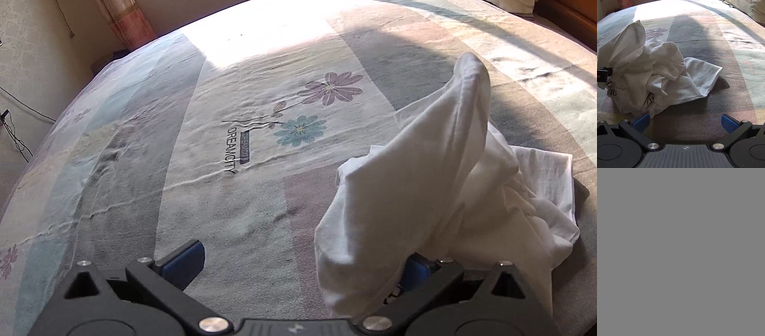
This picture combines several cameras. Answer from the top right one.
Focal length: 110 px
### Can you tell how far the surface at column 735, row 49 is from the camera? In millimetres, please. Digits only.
362

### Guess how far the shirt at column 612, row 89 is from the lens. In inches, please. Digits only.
9.0

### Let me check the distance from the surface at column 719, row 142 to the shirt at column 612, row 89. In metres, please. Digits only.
0.255

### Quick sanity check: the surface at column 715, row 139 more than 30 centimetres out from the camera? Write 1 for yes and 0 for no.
0

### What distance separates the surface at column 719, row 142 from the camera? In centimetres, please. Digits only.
5.8

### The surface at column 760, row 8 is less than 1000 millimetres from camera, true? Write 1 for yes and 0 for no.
1

